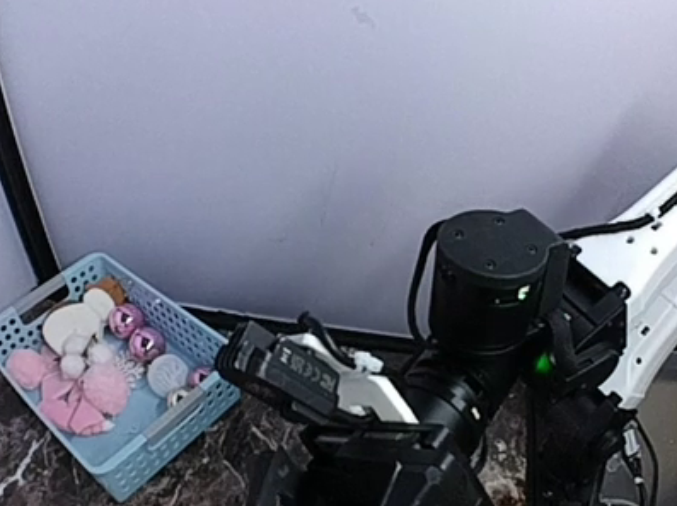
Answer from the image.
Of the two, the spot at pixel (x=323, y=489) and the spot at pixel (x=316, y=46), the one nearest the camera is the spot at pixel (x=323, y=489).
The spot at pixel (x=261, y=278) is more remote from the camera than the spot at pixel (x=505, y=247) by 0.515 m.
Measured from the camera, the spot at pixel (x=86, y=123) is 0.693 m away.
